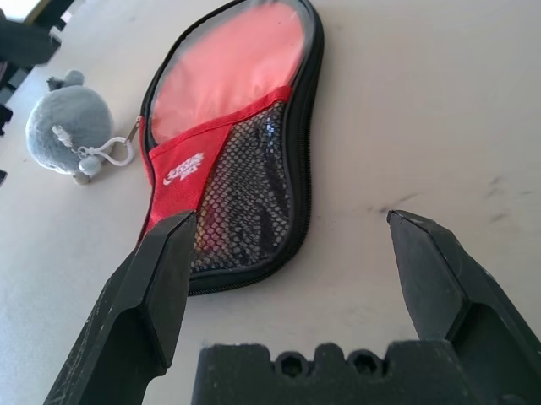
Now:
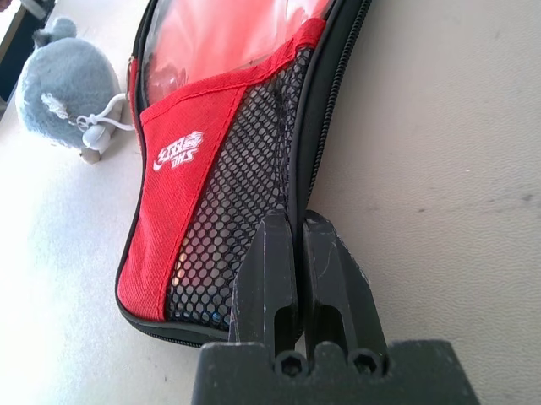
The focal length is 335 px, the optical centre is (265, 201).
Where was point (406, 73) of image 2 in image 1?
[318, 141]
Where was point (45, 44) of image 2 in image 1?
[57, 88]
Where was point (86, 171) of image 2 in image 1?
[76, 191]
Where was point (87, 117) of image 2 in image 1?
[87, 149]
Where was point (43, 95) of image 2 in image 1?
[54, 127]
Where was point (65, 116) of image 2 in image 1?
[70, 144]
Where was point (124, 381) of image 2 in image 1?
hidden
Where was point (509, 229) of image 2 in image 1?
[361, 231]
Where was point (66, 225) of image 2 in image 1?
[49, 236]
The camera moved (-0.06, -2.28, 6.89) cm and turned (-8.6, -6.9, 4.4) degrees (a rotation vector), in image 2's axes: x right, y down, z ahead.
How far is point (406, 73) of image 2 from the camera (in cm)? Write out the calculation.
In image 1: (318, 141)
Lens distortion: small
With the camera's turn undone = (318, 141) rotated by (8.6, 6.9, -4.4) degrees = (356, 79)
Shift in x = 356 - 406 = -50 px
Pixels from centre = 356 - 265 = 91 px
Depth = (focal length * move right - pixels from centre * move ahead) / shift = (335 * (-0.06) - 91 * 6.89) / (-50) = (-20.1 - 626.99) / (-50) = -647.09 / (-50) = 12.9 cm
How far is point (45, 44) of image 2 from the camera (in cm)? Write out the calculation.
In image 1: (57, 88)
Lens distortion: small
With the camera's turn undone = (57, 88) rotated by (8.6, 6.9, -4.4) degrees = (89, 54)
Shift in x = 89 - 45 = 44 px
Pixels from centre = 89 - 265 = -176 px
Depth = (focal length * move right - pixels from centre * move ahead) / shift = (335 * (-0.06) - (-176) * 6.89) / 44 = (-20.1 - (-1212.64)) / 44 = 1192.54 / 44 = 27.1 cm
